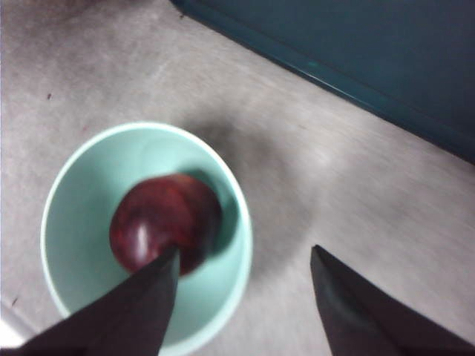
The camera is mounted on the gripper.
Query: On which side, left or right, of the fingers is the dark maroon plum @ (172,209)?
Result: left
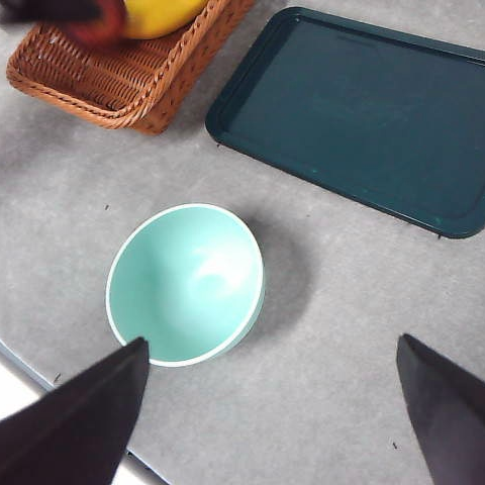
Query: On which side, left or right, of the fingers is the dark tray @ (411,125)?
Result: right
